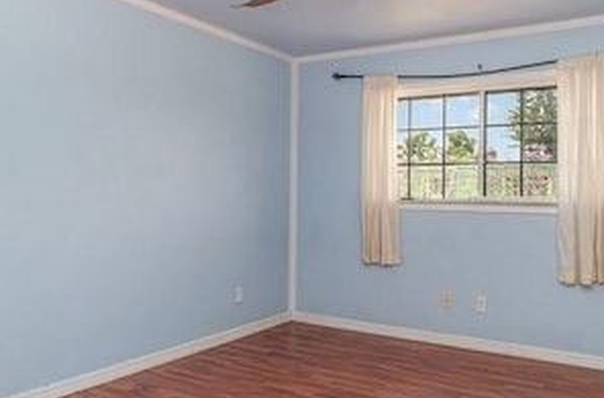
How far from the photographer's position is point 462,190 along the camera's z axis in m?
4.70

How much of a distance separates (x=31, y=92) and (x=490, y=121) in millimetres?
3236

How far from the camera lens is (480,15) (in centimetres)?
405

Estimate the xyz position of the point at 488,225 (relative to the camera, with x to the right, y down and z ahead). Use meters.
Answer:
(1.40, 0.19, 4.51)

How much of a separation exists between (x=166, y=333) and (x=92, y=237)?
940mm

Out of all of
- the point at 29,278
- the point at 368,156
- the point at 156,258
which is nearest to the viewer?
the point at 29,278

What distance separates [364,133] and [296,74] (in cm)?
94

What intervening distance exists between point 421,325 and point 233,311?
1.50 meters

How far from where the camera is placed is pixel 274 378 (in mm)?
3776

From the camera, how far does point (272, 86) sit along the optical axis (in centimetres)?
515

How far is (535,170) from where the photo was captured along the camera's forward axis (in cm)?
441

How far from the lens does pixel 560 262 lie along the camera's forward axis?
4204 millimetres

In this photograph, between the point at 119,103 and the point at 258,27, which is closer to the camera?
the point at 119,103

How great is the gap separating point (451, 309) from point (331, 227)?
1.22 m

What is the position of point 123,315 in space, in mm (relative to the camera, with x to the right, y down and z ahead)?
(-1135, 733, 3770)

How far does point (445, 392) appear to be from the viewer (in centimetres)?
355

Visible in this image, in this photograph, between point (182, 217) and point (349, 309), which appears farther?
point (349, 309)

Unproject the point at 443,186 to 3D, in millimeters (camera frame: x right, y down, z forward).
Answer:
(1135, -105, 4786)

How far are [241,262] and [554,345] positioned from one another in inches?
94.2

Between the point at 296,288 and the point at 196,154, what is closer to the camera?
the point at 196,154

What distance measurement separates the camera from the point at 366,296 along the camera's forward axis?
5.04 meters

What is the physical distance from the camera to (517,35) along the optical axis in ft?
14.3

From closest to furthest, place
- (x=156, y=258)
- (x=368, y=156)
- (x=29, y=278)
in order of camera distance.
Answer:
1. (x=29, y=278)
2. (x=156, y=258)
3. (x=368, y=156)
